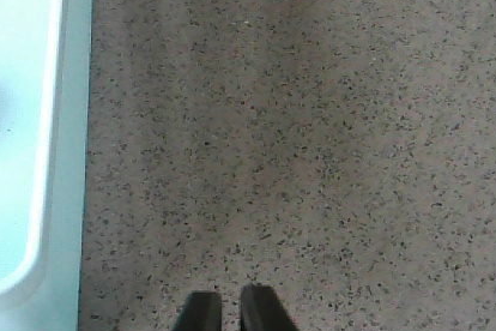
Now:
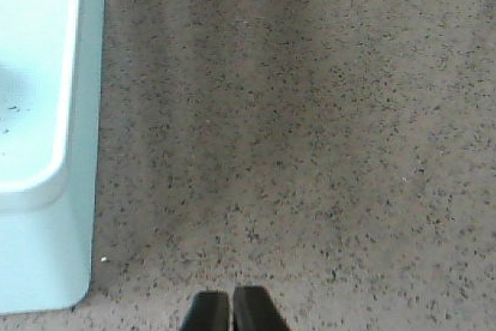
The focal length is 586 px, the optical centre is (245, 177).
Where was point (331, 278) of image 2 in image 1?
out of view
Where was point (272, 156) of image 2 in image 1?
[276, 187]
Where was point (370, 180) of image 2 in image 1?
[383, 217]
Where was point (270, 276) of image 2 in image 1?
out of view
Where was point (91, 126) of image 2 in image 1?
[76, 163]
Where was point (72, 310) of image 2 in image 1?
out of view
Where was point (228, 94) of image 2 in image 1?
[227, 110]
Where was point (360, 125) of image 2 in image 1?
[372, 149]
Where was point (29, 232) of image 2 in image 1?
[2, 329]
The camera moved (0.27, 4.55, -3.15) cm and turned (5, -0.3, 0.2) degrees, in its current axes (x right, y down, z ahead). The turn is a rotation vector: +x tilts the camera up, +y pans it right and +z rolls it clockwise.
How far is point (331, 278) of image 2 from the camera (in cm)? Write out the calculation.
Same point in image 1: out of view, so can't triangulate
Depth by eye ≈ 29.3 cm
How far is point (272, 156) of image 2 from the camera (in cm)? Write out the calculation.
Same point in image 1: (276, 187)
Lens distortion: small
Without the rotation = (276, 187) rotated by (-5, 0.3, -0.2) degrees = (279, 238)
Shift in y = 238 − 156 = 82 px
Pixels from centre = 238 − 177 = 61 px
Depth = (focal length × move down − pixels from centre × move ahead) ÷ shift = (586 × 4.55 − 61 × (-3.15)) ÷ 82 = (2666.3 − (-192.15)) ÷ 82 = 2858.45 ÷ 82 = 34.9 cm
